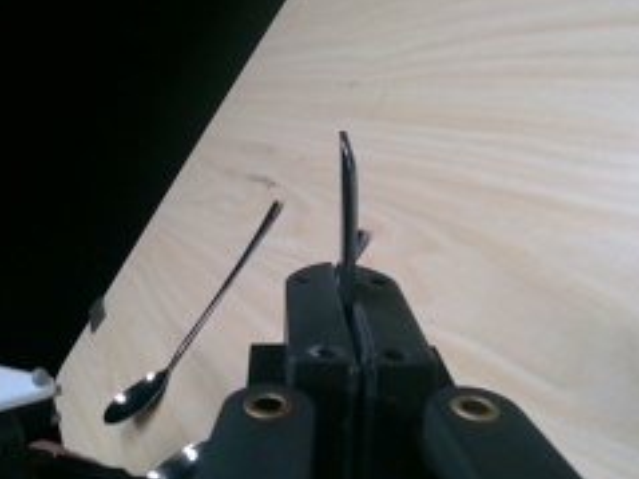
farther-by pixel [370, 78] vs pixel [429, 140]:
3.1 in
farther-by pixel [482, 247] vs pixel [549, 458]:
6.8 in
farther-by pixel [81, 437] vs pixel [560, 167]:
8.1 in
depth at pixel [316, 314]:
3.6 in
